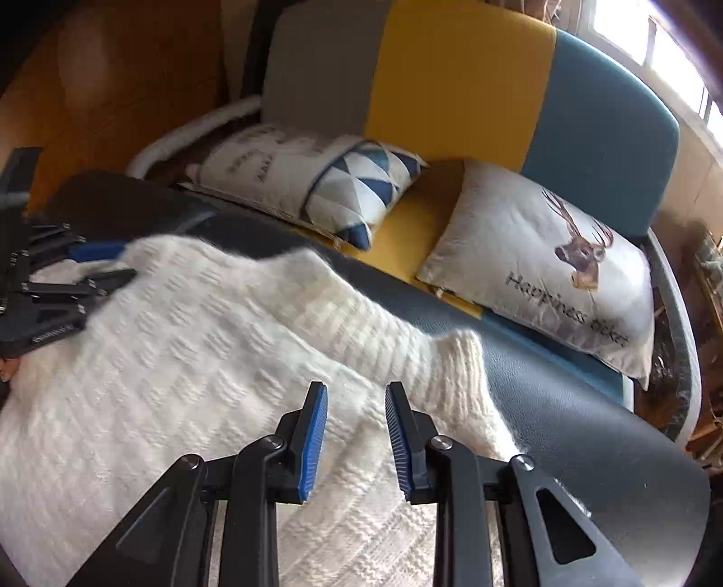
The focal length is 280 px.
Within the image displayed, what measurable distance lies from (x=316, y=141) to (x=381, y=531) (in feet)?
2.078

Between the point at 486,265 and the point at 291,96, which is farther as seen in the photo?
the point at 291,96

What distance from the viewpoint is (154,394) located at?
0.125m

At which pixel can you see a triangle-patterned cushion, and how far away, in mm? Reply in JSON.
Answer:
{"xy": [362, 194], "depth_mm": 446}

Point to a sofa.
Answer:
(461,77)

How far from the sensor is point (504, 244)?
0.386 m

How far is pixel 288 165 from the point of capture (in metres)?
0.463

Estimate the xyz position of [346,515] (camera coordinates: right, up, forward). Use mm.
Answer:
(-4, -93, 105)

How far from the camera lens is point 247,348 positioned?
5.72 inches

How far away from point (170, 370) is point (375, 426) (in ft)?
0.392

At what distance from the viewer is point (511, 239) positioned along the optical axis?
38.3 cm

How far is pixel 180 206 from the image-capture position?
0.260m

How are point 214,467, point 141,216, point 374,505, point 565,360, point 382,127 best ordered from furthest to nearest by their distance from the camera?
point 382,127 → point 565,360 → point 141,216 → point 374,505 → point 214,467

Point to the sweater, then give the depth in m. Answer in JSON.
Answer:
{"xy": [181, 361], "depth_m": 0.140}

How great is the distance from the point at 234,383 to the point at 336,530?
0.091 meters

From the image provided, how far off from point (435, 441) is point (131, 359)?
0.178 m

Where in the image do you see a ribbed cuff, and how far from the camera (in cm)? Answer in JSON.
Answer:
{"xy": [461, 361], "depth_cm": 13.7}

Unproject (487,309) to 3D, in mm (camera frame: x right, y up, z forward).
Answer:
(220, 9, 427)

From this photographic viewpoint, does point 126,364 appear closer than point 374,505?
No

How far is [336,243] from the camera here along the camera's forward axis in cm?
45.6

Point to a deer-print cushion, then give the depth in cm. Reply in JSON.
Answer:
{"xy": [556, 267], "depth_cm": 35.9}

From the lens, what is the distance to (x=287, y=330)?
149 mm
